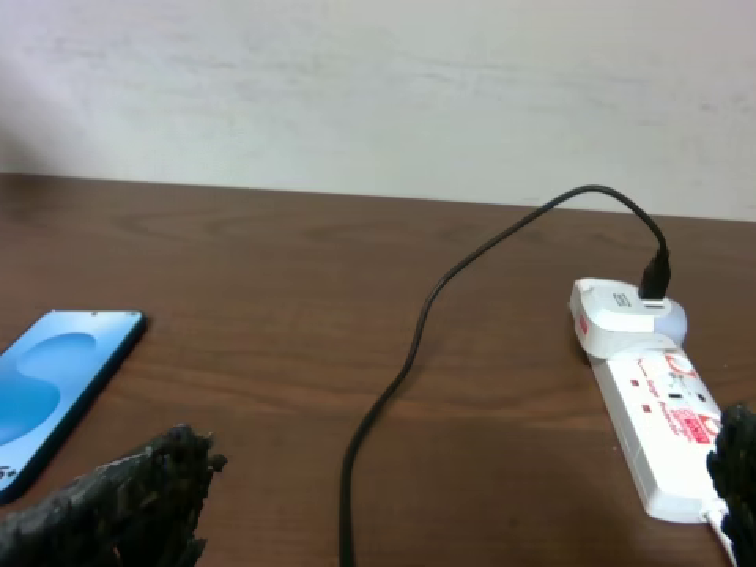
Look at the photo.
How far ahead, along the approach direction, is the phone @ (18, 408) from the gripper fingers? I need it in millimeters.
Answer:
Looks like 163 mm.
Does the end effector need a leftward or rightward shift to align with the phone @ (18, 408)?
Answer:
For the phone @ (18, 408), it's left.
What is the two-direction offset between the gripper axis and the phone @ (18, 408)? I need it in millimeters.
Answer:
You'd move 249 mm to the left and 118 mm down.
